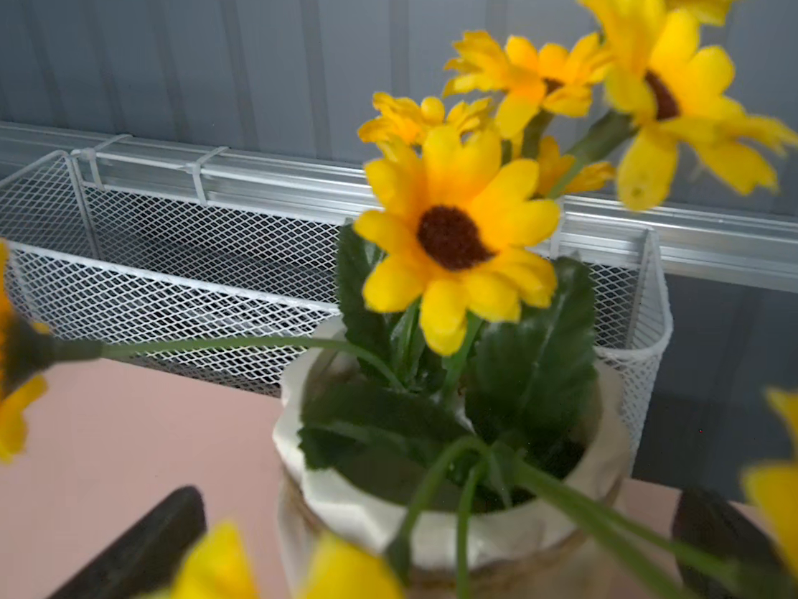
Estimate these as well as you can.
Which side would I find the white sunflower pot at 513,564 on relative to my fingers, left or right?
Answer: Right
